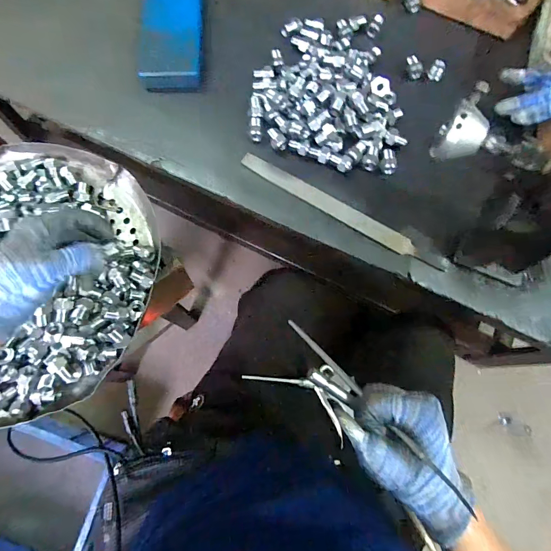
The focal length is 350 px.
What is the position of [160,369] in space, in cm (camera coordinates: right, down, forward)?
(-31.9, 25.3, 96.6)

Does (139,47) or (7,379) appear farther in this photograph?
(139,47)

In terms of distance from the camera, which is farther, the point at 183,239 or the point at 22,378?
the point at 183,239

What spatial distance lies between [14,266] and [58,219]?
0.187 feet

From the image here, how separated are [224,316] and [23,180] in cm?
64.8

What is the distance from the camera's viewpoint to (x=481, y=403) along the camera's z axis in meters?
1.059

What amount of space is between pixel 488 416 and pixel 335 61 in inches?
40.37

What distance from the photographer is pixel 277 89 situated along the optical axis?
1.596 feet

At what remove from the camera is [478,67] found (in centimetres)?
59.0

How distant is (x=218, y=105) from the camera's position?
52.4 centimetres

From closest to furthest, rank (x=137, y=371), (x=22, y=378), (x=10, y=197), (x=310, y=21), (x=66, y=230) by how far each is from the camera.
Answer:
(x=66, y=230) < (x=22, y=378) < (x=10, y=197) < (x=310, y=21) < (x=137, y=371)

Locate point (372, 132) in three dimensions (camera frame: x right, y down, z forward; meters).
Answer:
(0.130, -0.198, 0.481)

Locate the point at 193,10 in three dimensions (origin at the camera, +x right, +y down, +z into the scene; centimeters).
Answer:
(-12.9, -41.4, 51.5)

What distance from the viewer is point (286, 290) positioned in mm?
653

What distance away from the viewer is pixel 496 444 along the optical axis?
41.10 inches

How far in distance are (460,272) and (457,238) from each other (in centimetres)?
4.3

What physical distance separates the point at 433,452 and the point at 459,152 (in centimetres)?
24.9

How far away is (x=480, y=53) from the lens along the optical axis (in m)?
0.579

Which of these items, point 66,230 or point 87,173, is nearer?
point 66,230

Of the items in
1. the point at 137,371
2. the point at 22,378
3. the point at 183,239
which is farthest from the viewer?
the point at 183,239

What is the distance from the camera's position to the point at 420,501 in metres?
0.279

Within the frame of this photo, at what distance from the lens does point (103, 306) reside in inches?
17.08

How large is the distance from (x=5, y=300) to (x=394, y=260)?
1.371 ft
